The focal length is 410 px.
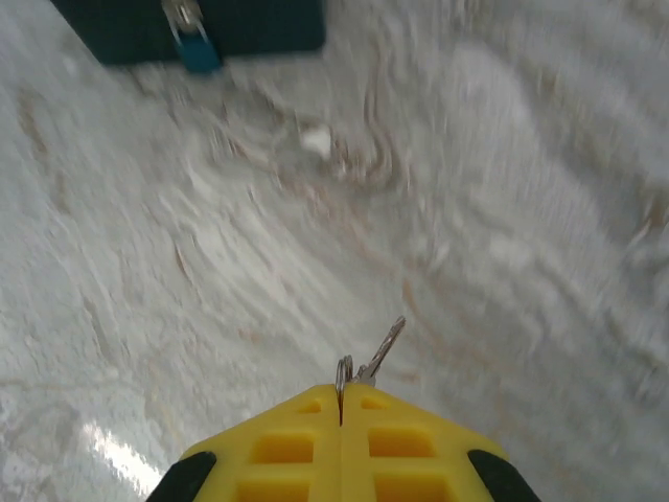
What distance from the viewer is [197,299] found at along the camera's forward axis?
229 millimetres

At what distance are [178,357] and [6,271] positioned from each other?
12.6cm

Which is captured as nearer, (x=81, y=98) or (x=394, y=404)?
(x=394, y=404)

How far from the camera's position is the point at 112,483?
0.652 feet

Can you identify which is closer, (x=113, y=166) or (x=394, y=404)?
(x=394, y=404)

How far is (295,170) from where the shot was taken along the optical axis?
254mm

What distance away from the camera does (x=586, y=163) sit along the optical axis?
0.786 ft

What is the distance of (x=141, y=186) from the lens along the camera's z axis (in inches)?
10.17

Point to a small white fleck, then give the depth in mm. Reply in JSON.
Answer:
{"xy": [316, 138], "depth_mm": 261}

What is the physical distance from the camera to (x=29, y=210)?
25.9cm

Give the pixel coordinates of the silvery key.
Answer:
(384, 348)

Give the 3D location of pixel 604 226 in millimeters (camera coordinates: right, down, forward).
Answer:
(149, -13, 225)

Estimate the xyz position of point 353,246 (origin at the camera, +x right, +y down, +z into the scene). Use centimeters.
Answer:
(1.0, -0.2, 23.3)

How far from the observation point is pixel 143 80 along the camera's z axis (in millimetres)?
290

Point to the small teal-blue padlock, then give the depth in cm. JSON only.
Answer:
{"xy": [197, 50], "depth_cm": 26.8}

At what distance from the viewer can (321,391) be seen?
3.41 inches

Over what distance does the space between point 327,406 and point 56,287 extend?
0.746 ft

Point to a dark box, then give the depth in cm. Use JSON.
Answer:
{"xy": [252, 23], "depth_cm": 25.9}

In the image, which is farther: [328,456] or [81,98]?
[81,98]

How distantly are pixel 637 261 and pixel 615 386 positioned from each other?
0.068 meters

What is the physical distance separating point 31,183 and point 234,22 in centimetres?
16.9
